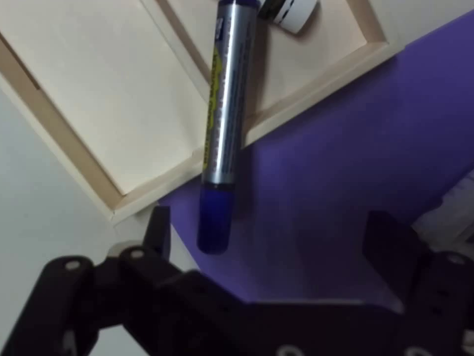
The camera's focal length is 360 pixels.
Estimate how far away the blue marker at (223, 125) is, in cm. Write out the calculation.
Real span ≈ 1.8 cm
Edges: (206, 124), (242, 127)
Apparent span = √((242 − 206)² + (127 − 124)²) = 36 px
Distance from the camera = focal length × real span ÷ apparent span = 360 × 1.8 ÷ 36 = 18.0 cm
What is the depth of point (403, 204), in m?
0.23
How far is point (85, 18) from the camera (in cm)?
19.8
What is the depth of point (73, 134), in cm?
22.0
